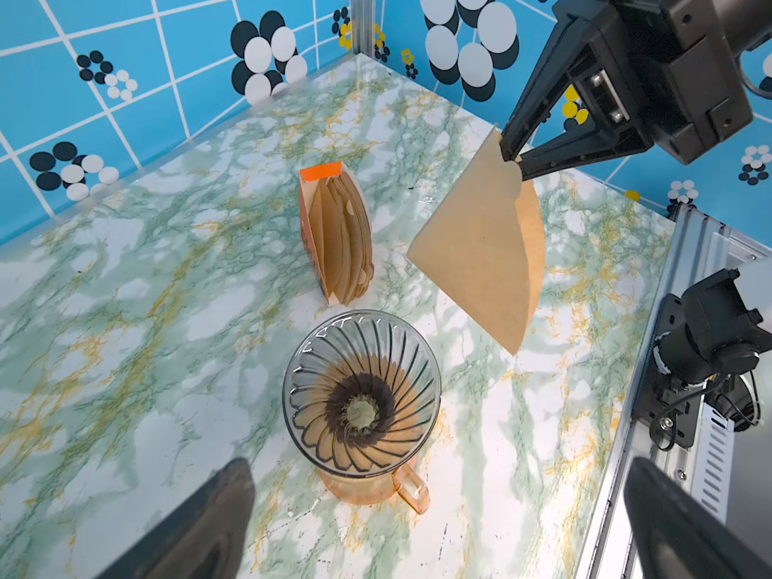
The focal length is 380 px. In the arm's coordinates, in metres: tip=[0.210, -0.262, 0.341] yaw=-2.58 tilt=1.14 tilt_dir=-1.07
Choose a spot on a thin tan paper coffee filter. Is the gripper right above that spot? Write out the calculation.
Thin tan paper coffee filter: pixel (479, 246)
Spot straight below the gripper: (382, 553)
Gap right in the picture ~ 0.037 m
Gap up in the picture ~ 0.126 m
Picture right, in the arm's axes = (cos(yaw), sin(yaw)) = (cos(-2.58), sin(-2.58)) = (-0.846, -0.533)
Picture up, in the arm's axes = (-sin(yaw), cos(yaw)) = (0.533, -0.846)
Move = gap right * picture right + gap up * picture up = 0.037 * (-0.846, -0.533) + 0.126 * (0.533, -0.846) = (0.036, -0.126) m
New position = tip + move = (0.210, -0.262) + (0.036, -0.126) = (0.246, -0.388) m
Distance to move = sqrt(0.036**2 + (-0.126)**2) = 0.131 m
Lined up (within 0.02 m)? 0.131 >= 0.02, so no
